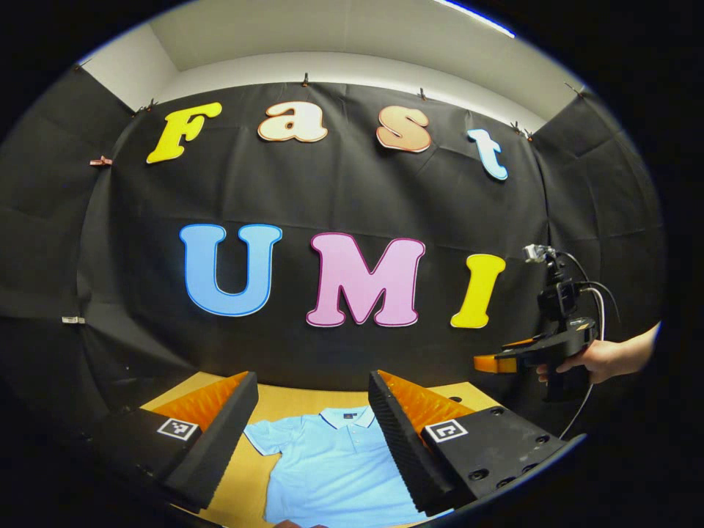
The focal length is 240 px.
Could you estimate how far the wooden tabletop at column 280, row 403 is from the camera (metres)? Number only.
0.624
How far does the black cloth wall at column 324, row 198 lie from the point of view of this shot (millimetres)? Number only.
684
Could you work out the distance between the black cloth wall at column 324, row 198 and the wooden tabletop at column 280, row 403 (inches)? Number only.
30.0
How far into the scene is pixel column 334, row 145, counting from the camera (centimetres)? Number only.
69.3
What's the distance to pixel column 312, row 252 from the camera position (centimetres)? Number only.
67.4
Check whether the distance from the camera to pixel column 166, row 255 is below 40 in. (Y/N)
Y.
